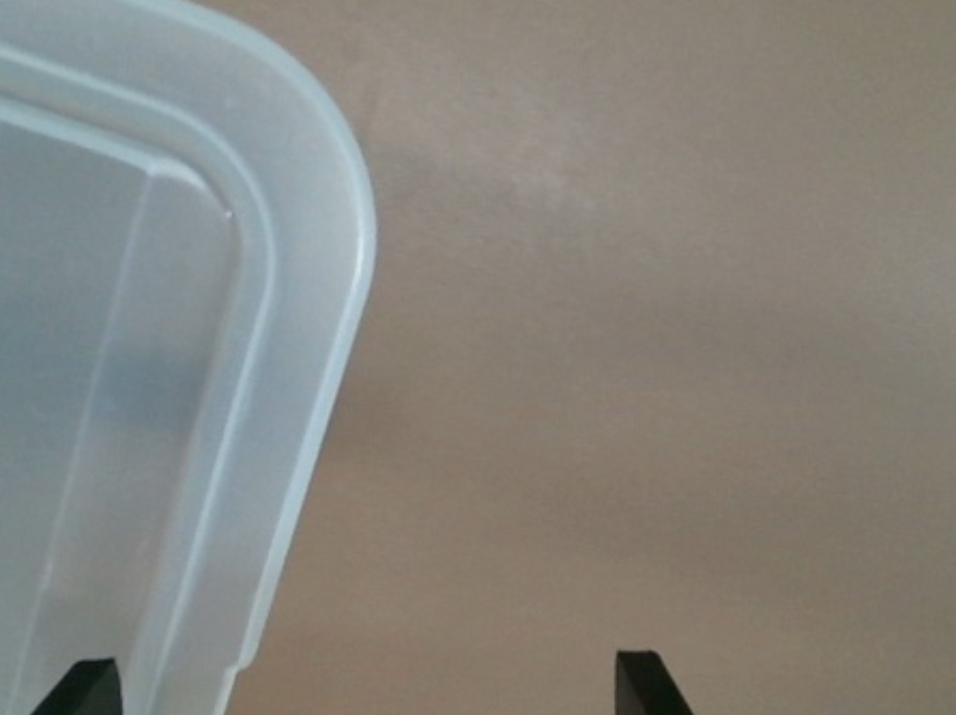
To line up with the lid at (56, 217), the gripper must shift left.
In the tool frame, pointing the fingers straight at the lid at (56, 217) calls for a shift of 10.5 cm to the left and 9.5 cm up.
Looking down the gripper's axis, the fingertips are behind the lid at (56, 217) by 11.1 cm.
